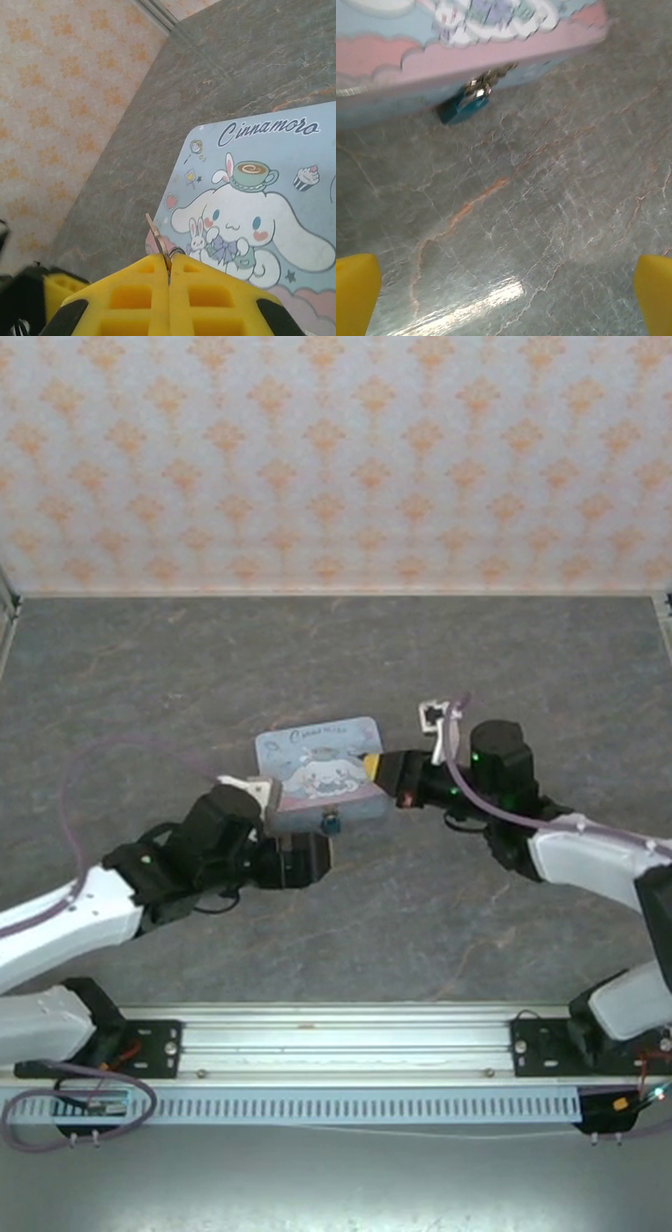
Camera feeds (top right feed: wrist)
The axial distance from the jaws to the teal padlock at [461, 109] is 0.099 meters.
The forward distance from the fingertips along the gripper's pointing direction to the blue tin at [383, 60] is 0.040 meters.
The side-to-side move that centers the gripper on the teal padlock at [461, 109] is 0.027 meters left.
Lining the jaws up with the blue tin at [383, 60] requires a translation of 0.046 meters left and 0.060 meters up.
